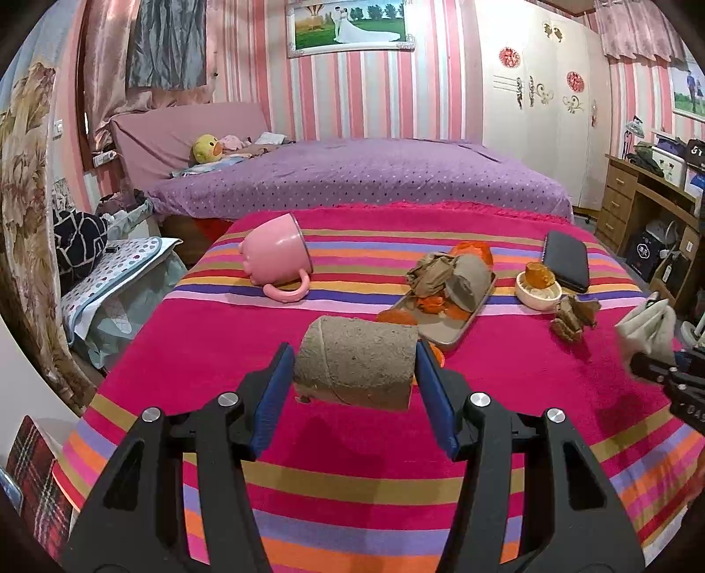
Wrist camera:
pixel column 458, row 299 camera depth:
26.1 centimeters
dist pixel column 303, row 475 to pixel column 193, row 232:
133.6 centimeters
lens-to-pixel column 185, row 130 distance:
144.2 centimeters
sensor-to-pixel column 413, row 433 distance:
16.1 centimeters
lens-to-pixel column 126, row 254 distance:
51.8 centimeters
